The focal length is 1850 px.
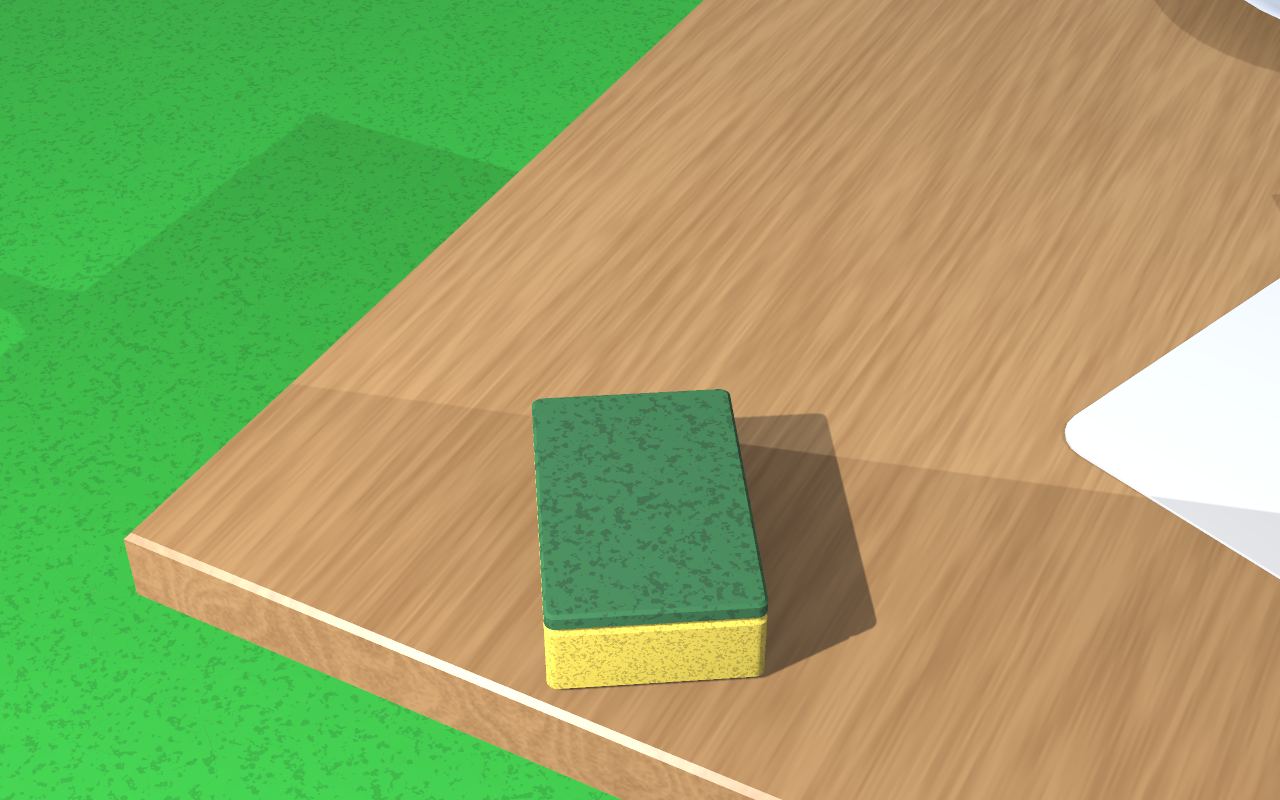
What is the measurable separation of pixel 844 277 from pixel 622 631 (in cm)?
22.5

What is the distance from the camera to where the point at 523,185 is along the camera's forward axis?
75.7cm

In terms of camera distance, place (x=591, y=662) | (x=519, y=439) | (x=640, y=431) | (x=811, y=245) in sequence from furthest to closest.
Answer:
(x=811, y=245), (x=519, y=439), (x=640, y=431), (x=591, y=662)

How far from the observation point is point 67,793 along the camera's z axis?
61.39 inches

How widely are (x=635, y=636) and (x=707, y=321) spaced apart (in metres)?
0.183

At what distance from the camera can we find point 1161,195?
75.0 cm

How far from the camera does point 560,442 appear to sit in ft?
1.914

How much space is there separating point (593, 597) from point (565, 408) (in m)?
0.086

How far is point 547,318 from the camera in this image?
687mm

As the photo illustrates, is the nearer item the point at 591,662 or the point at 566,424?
the point at 591,662

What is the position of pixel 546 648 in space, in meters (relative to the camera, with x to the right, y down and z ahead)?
(-0.027, 0.072, 0.535)

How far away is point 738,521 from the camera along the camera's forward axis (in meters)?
0.555

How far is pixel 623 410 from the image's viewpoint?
59.5 cm

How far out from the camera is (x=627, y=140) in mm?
784

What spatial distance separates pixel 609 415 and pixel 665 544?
2.44 inches

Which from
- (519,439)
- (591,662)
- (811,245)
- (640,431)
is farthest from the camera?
(811,245)

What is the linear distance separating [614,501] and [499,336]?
0.136m

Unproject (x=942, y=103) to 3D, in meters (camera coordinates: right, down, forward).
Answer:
(0.132, -0.129, 0.807)

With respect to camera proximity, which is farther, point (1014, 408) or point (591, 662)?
point (1014, 408)

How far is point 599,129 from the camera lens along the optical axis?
79.1 centimetres

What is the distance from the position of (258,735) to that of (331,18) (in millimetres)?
1317

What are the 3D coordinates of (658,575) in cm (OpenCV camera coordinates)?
(0.5, 5.1, 53.7)
